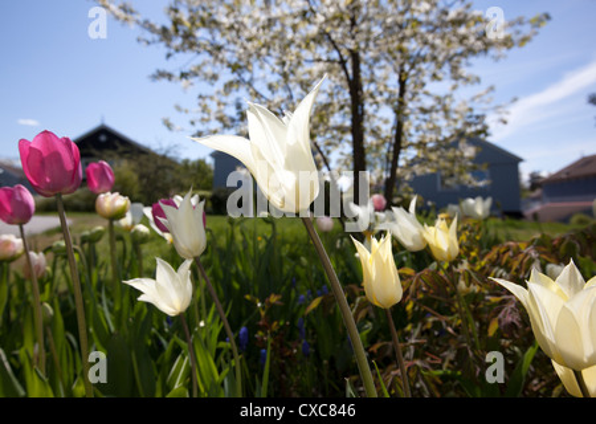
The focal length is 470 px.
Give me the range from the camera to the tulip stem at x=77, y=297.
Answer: The camera is 62.2 centimetres from the tulip stem at x=77, y=297.
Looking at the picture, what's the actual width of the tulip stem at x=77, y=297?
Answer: roughly 0.7 centimetres
